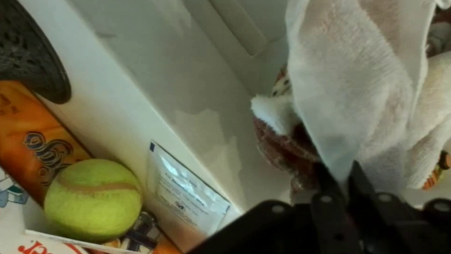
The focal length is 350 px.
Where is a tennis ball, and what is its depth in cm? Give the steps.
Position in the image: (93, 199)
Edge pixels: (84, 240), (102, 159)
Apparent span = √((102 − 84)² + (240 − 159)²) = 83 px
Real span ≈ 5.6 cm
Distance = focal length × real span ÷ apparent span = 350 × 5.6 ÷ 83 = 23.6 cm
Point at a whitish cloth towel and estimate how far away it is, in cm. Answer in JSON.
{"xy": [363, 74], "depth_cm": 13.8}
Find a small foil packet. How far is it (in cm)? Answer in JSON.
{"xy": [185, 192], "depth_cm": 23.0}
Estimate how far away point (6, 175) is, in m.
0.247
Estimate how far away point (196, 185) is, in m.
0.217
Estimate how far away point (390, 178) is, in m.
0.148
